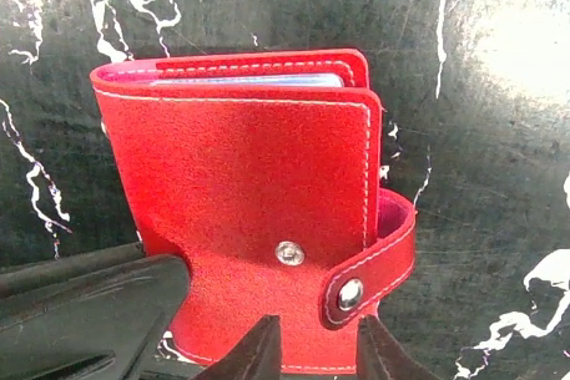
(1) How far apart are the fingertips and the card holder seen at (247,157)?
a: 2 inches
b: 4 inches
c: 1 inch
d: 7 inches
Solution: a
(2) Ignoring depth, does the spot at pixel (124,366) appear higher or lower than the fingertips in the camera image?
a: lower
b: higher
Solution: a
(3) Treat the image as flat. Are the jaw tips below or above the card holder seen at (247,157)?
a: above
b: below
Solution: b
